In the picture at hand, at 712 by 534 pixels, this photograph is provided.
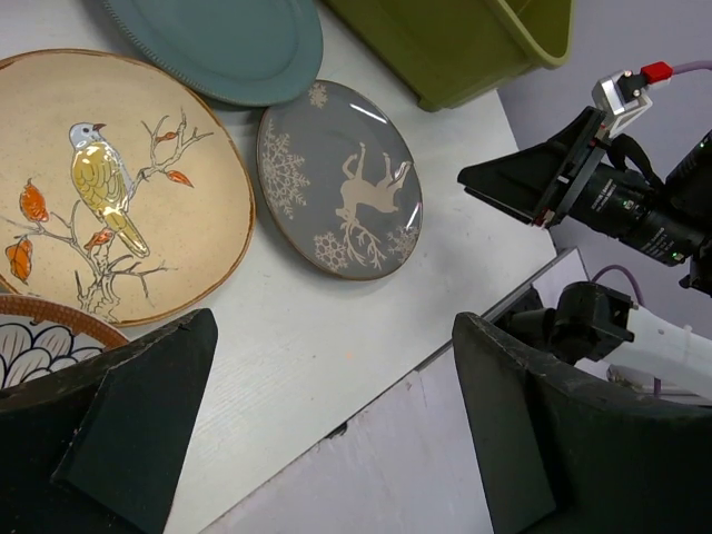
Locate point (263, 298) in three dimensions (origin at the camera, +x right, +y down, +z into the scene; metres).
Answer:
(-0.074, 0.024, 0.383)

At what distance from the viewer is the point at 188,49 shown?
37.2 centimetres

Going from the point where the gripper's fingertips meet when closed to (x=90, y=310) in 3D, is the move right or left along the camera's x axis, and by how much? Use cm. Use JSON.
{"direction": "left", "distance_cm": 16.2}

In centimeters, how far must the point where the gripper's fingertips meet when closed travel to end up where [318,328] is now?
26.8

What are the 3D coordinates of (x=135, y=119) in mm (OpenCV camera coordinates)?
(-162, -116, 331)

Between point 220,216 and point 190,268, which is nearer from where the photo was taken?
point 190,268

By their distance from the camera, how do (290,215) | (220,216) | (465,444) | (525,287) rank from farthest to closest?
(525,287), (465,444), (290,215), (220,216)

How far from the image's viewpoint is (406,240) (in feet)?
1.616

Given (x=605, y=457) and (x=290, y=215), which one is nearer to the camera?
(x=605, y=457)

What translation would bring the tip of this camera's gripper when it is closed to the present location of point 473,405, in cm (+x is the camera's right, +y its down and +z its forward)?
(4.2, 2.2, -2.3)

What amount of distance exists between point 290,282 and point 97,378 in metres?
0.318

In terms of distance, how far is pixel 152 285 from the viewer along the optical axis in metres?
0.316

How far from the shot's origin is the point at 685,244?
35.6cm

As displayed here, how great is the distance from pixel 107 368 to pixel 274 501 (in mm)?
310

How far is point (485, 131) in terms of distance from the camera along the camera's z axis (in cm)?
67.4

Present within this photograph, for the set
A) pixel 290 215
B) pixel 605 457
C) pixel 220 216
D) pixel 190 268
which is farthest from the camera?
pixel 290 215

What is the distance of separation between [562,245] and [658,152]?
0.208 metres

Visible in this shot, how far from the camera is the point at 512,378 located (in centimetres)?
9.5

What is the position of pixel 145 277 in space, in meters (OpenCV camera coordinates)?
(-0.147, 0.005, 0.315)

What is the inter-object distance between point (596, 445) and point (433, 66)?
1.720 ft

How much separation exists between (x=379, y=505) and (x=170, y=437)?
0.360 m

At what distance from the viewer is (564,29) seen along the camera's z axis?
52.2 cm

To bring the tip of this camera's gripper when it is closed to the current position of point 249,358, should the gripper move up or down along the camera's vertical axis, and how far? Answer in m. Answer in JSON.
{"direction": "down", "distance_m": 0.056}

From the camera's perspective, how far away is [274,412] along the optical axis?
36.9 centimetres

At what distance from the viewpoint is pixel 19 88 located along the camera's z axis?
0.919 feet

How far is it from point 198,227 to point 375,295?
7.87 inches

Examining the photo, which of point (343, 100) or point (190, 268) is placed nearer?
point (190, 268)
